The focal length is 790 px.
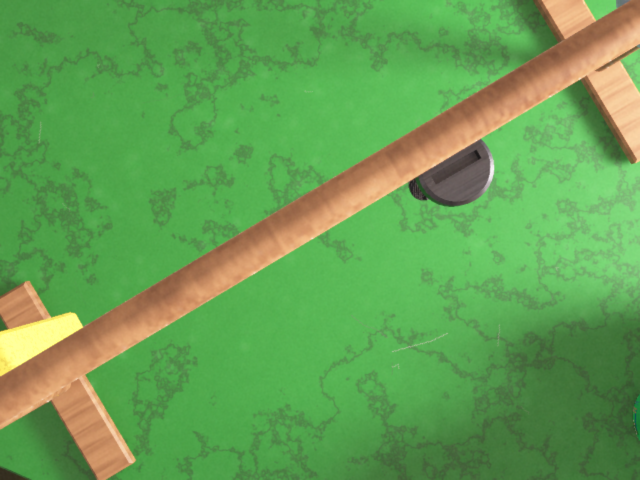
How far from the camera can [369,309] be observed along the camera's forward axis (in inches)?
24.09

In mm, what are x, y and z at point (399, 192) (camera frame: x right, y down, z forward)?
(61, -37, 612)

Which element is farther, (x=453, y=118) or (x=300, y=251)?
(x=300, y=251)

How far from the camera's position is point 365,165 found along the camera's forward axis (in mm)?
273

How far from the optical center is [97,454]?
23.60 inches

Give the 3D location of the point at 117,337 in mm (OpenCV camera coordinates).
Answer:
(-69, 33, 271)

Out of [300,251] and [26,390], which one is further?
[300,251]

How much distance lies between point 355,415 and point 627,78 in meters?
0.33

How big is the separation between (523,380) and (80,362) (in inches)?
16.56

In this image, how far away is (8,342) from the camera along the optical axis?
14.48 inches

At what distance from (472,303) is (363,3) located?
246 millimetres

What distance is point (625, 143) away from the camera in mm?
601

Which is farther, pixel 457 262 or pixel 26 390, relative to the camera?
pixel 457 262

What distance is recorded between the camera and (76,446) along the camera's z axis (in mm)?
612

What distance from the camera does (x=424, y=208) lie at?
61.2 centimetres

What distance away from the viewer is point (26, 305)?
1.969ft

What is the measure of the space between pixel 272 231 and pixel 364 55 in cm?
37.3

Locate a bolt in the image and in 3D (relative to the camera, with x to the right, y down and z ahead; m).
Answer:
[456, 177], at (0.054, -0.025, 0.313)
